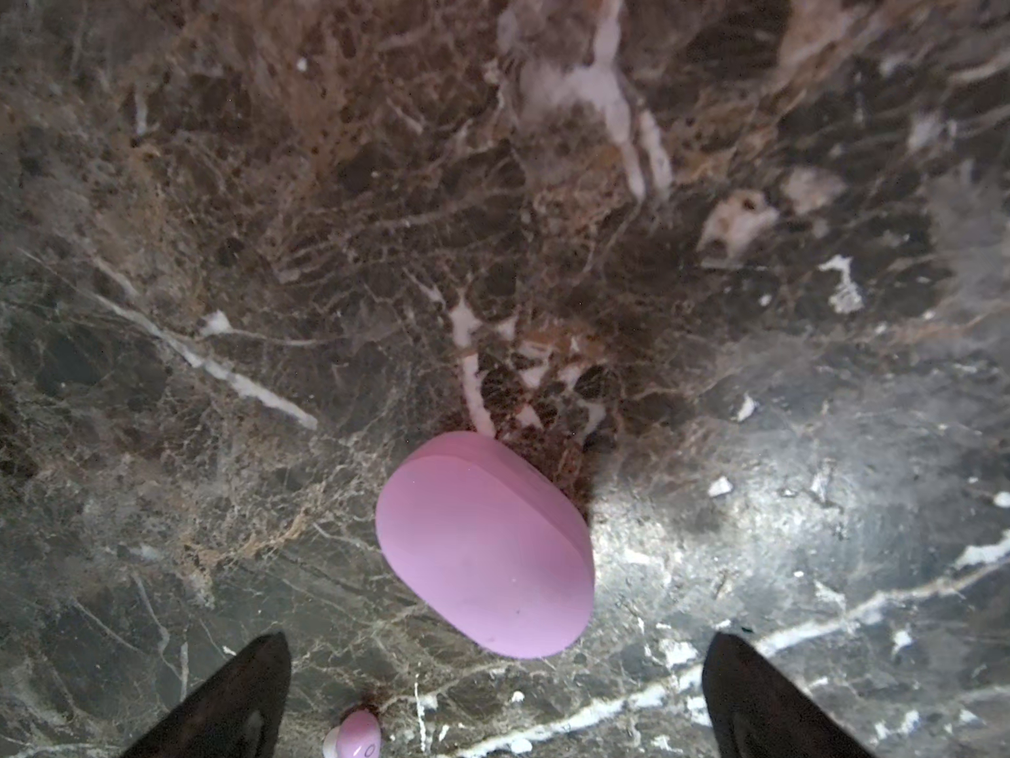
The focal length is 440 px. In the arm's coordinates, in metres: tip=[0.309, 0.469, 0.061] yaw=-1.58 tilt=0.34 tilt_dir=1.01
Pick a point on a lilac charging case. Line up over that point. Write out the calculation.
Lilac charging case: at (482, 536)
Spot straight below the gripper: (508, 604)
Offset right in the image ≈ -0.007 m
Offset up in the image ≈ 0.017 m
Image right, in the arm's axes = (cos(yaw), sin(yaw)) = (cos(-1.58), sin(-1.58)) = (-0.009, -1.000)
Image up, in the arm's axes = (-sin(yaw), cos(yaw)) = (1.000, -0.009)
Move = offset right * image right + offset up * image up = -0.007 * (-0.009, -1.000) + 0.017 * (1.000, -0.009) = (0.017, 0.007) m
Goal = tip + move = (0.309, 0.469) + (0.017, 0.007) = (0.326, 0.476) m
Length of the move = sqrt(0.017^2 + 0.007^2) = 0.018 m
Lined up to begin with (within 0.02 m)? 0.018 < 0.02, so yes
